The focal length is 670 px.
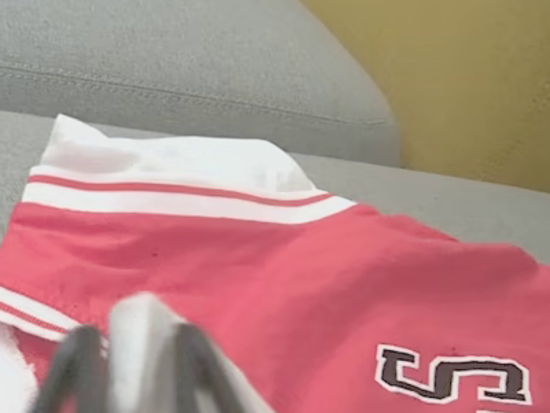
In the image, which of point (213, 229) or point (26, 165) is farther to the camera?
point (26, 165)

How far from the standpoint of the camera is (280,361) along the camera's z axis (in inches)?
9.02

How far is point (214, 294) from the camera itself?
0.252m

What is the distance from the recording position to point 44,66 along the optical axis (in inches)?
19.06

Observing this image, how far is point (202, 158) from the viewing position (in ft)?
0.936

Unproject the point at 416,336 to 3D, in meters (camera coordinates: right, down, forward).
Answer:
(0.054, 0.051, 0.272)

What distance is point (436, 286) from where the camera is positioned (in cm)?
30.3

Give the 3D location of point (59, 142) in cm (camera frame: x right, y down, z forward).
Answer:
(-8.4, -2.6, 25.7)

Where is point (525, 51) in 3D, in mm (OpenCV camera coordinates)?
(212, -131, 652)

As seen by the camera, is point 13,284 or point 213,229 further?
point 213,229

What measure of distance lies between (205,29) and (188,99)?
87 mm

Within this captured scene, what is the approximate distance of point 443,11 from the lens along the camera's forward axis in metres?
0.726

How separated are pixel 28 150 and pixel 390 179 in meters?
0.229

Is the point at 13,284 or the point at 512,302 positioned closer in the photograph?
the point at 13,284

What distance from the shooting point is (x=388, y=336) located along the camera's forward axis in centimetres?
26.5

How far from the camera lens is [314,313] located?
0.251m

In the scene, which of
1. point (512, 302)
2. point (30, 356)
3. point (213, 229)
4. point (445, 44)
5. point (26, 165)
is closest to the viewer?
point (30, 356)

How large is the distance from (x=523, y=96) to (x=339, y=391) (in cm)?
49.3

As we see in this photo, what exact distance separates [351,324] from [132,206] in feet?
0.311

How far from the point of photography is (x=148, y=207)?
255 millimetres

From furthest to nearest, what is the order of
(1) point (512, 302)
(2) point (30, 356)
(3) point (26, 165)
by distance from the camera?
(1) point (512, 302) → (3) point (26, 165) → (2) point (30, 356)

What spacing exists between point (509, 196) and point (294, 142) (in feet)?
0.594

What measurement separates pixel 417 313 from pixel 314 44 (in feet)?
1.462
